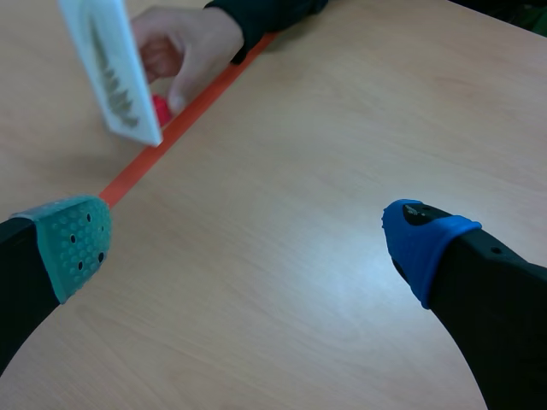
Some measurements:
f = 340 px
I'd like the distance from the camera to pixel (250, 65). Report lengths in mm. 413
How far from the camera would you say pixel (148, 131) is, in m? 0.275
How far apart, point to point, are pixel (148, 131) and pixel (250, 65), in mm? 192
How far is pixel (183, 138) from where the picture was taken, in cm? 35.2
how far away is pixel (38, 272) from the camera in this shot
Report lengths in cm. 8.1
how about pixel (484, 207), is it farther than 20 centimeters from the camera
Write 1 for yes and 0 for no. 1
